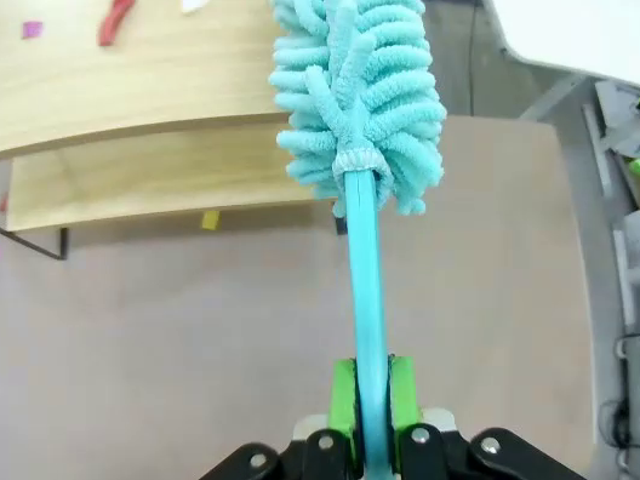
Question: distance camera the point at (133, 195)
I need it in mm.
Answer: It's about 423 mm away.

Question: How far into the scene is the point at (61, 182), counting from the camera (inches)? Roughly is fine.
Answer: 16 in or so.

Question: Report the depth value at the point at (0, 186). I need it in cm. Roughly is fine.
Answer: Its depth is about 57 cm.

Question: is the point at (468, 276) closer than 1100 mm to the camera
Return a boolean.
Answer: True

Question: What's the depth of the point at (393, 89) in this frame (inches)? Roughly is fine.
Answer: Close to 5 in.

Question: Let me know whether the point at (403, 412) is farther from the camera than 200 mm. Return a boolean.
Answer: False

